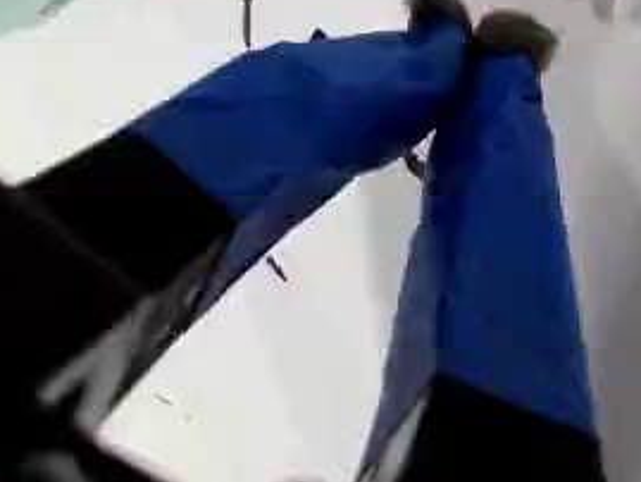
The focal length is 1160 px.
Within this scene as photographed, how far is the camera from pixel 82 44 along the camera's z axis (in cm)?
25.0

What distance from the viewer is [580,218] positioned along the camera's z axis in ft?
0.608

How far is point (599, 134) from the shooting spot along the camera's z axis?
0.590 feet

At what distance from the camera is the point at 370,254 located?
0.700ft

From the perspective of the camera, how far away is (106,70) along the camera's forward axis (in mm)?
247

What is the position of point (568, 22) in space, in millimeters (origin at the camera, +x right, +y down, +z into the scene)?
(39, -34, 179)

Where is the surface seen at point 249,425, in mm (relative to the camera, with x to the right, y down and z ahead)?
(-14, 37, 243)

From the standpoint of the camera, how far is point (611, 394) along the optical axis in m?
0.189

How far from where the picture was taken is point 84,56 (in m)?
0.250

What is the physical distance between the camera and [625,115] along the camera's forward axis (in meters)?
0.176

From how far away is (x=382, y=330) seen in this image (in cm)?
21.6
